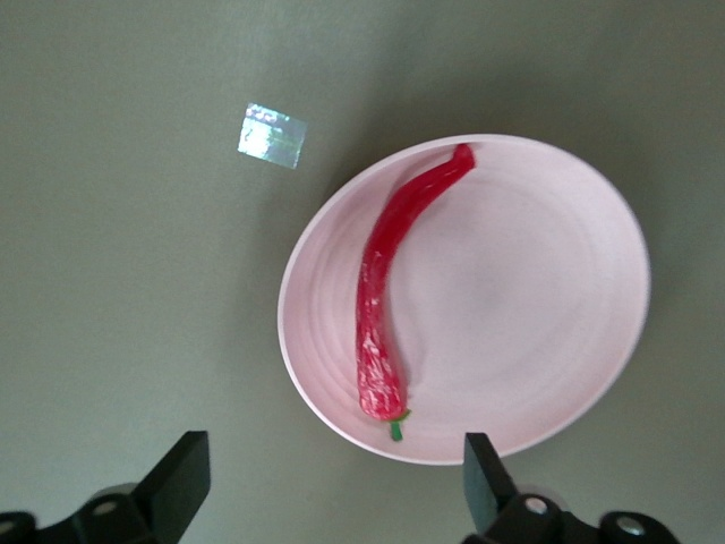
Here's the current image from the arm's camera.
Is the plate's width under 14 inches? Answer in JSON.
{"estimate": true}

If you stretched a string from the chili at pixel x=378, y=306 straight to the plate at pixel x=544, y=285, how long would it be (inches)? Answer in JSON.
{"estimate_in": 3.8}

